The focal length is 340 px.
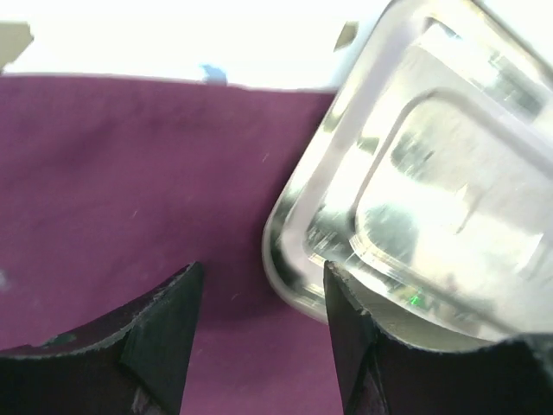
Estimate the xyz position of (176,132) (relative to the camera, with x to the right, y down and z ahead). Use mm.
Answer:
(-45, -33, 144)

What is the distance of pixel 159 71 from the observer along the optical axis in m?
0.140

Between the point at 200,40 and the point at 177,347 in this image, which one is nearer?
the point at 177,347

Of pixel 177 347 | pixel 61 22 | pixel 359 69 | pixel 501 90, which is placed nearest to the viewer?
pixel 177 347

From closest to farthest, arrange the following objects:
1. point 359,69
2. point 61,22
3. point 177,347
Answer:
point 177,347 → point 61,22 → point 359,69

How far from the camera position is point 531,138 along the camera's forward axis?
18.3cm

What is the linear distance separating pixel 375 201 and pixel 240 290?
7.9 centimetres

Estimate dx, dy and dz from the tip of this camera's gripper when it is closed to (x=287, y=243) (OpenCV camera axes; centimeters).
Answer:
(1.1, -0.9, 0.9)

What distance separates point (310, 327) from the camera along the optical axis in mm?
168

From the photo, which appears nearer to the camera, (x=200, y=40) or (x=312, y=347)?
(x=200, y=40)

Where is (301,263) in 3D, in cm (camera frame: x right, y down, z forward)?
(0.9, 2.5, 16.0)

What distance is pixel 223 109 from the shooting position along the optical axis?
148 millimetres

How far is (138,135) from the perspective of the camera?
0.141 m

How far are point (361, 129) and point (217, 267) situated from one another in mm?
94

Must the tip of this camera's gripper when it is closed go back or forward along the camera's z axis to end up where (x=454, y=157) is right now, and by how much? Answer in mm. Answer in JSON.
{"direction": "forward", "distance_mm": 25}

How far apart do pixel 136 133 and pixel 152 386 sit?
9.8 centimetres

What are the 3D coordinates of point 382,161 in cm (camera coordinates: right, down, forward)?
(4.9, -2.4, 16.5)

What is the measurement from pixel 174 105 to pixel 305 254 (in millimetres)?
89

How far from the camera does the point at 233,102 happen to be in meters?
0.148

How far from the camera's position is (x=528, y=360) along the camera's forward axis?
0.113 ft

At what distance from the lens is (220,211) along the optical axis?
0.499 ft

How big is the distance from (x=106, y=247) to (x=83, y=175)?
3.2 centimetres

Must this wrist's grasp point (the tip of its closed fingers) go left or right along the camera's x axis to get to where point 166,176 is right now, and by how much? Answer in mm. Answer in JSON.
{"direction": "left", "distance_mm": 42}

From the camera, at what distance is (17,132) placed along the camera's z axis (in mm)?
130

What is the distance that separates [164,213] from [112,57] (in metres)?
0.067

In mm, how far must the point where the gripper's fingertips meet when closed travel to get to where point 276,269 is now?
11

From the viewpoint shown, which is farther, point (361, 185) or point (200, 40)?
point (361, 185)
